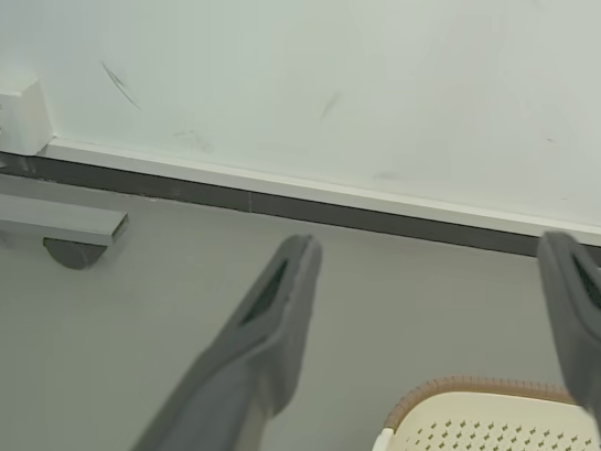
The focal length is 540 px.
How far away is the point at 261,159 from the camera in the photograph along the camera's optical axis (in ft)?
2.498

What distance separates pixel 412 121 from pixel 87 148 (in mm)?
447

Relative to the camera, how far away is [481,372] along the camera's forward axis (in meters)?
0.618

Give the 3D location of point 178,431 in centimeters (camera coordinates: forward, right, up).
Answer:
(6.9, -1.4, -2.5)

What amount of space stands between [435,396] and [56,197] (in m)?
0.624

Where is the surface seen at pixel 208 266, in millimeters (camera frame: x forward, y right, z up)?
(744, -115, -53)

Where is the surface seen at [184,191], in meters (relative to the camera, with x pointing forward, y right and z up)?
(0.819, -0.161, 0.050)

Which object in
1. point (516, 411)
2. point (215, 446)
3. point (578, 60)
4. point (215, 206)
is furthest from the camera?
point (215, 206)

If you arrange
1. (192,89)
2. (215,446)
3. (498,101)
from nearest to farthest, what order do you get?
(215,446)
(498,101)
(192,89)

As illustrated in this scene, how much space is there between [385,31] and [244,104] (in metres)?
0.207

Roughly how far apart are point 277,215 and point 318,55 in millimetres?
259

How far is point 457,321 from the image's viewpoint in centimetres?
67.7

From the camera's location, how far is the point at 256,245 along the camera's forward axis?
0.772 metres

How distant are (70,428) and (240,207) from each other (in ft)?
1.158

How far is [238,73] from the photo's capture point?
68.3cm

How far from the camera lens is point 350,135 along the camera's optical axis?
2.305ft

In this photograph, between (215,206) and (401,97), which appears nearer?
(401,97)

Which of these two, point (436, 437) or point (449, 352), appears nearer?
point (436, 437)

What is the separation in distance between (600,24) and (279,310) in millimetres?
601

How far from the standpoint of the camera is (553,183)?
0.677 metres

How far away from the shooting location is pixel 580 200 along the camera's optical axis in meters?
0.683

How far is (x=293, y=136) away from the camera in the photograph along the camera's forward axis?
72.5 centimetres

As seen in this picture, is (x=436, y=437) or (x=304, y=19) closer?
(x=436, y=437)
